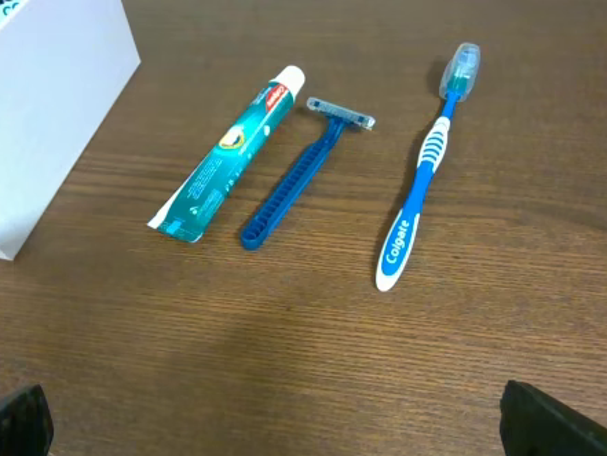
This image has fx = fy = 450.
How much more forward travel do the fingers need to be level with the teal toothpaste tube located at [183, 215] (millimetres)? Roughly is fine. Just the number.

160

You're trying to reach the teal toothpaste tube located at [183, 215]. Move left or right?

left

